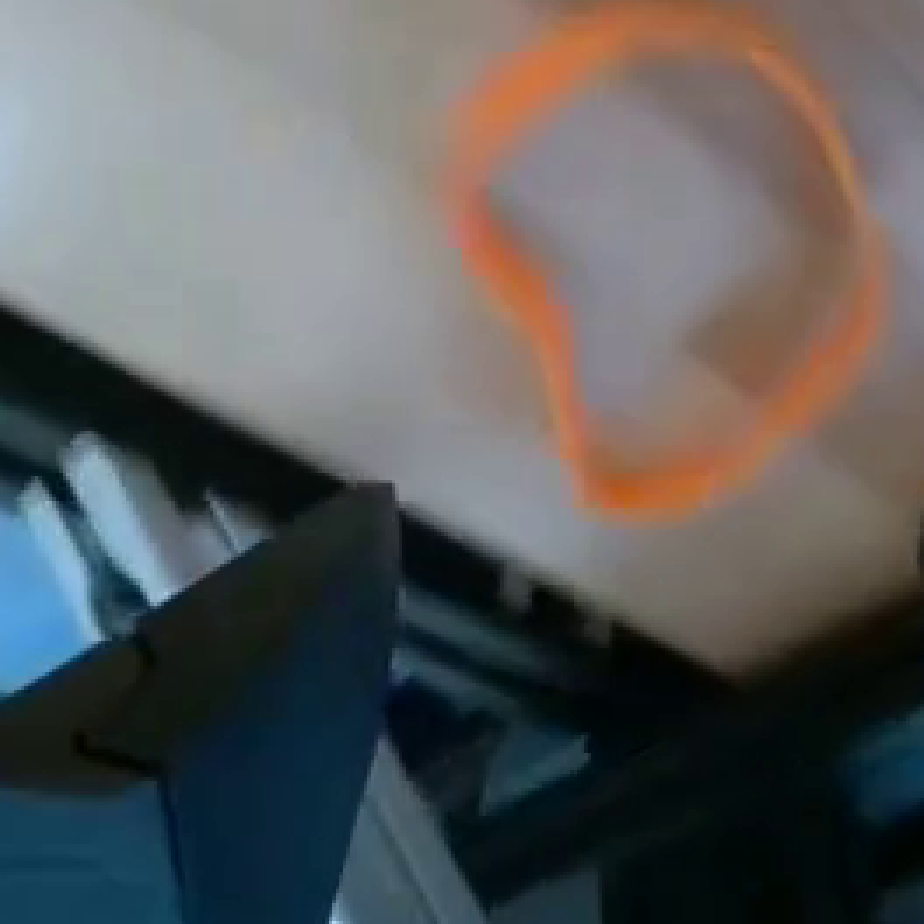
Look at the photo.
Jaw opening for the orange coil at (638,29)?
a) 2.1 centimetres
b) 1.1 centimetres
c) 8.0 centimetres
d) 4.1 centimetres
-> d)
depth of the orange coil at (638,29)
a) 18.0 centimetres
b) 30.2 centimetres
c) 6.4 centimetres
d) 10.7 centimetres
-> d)
